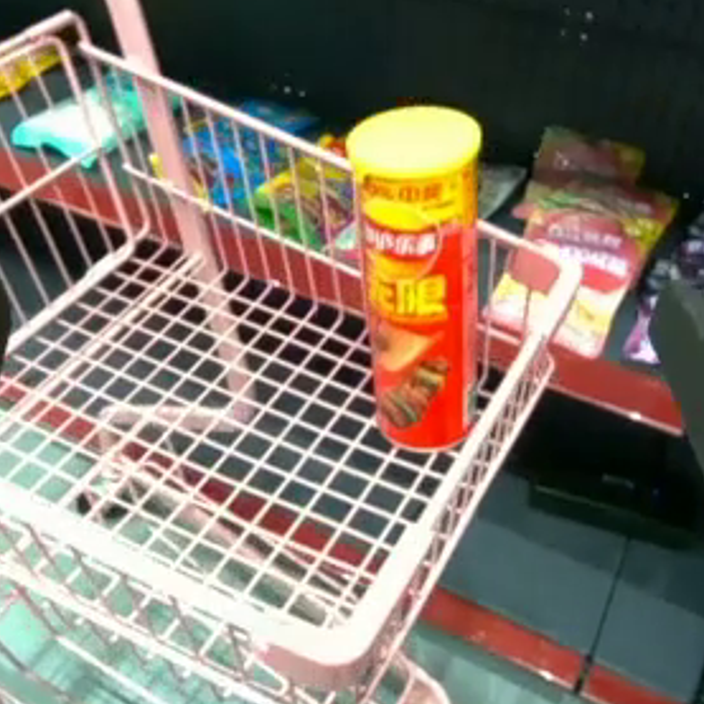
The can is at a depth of 45.2 cm.
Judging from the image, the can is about 21.1 cm long.
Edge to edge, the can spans 6.0 cm.
